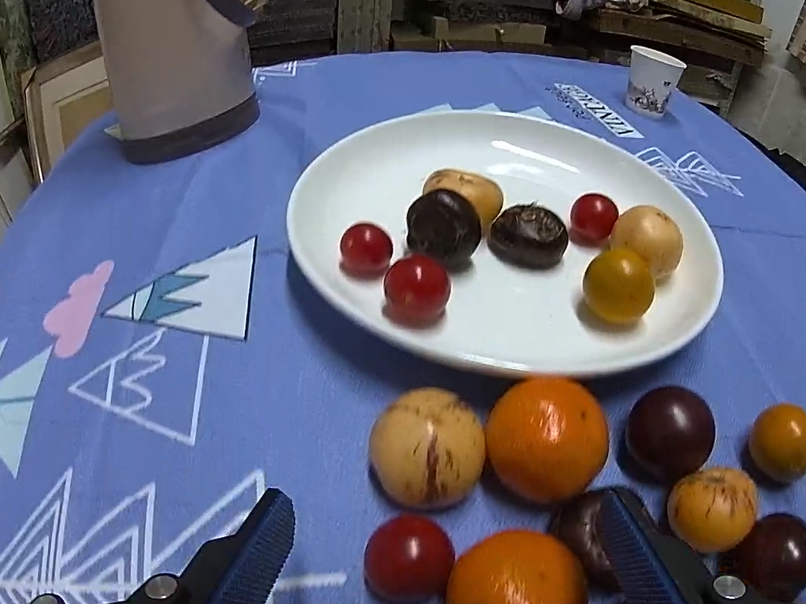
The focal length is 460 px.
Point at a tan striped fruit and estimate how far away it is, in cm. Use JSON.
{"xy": [427, 446], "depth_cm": 15.4}
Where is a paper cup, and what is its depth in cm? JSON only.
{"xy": [652, 81], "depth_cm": 43.3}
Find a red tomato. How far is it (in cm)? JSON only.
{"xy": [409, 558], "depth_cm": 13.8}
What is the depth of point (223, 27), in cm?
29.0
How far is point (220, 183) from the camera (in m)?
0.317
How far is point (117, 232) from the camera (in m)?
0.277
